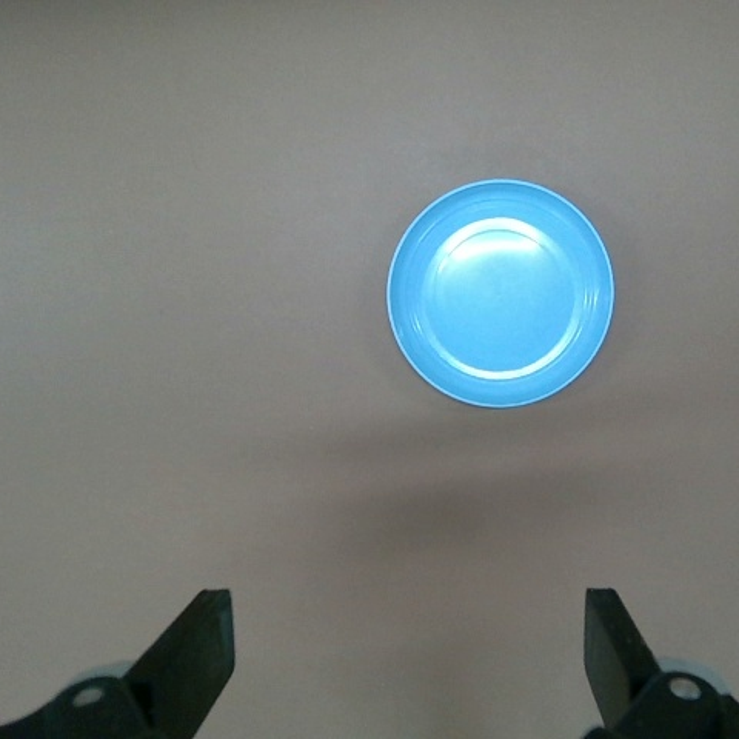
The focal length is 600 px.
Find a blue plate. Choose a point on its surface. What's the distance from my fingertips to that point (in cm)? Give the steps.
Where the fingertips would meet: pixel (410, 601), depth ≈ 16.4 cm
Blue plate: pixel (499, 276), depth ≈ 53.8 cm
Ahead = object depth - fingertip depth = 53.8 - 16.4 = 37.4 cm
Right of the fingertips ≈ 5.7 cm
Down from the fingertips ≈ -15.2 cm
Distance = sqrt(ahead^2 + right^2 + down^2) = sqrt(37.4^2 + 5.7^2 + (-15.2)^2) = 40.8 cm
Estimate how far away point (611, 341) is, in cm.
54.9
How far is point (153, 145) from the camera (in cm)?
53.0
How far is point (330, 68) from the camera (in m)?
0.518
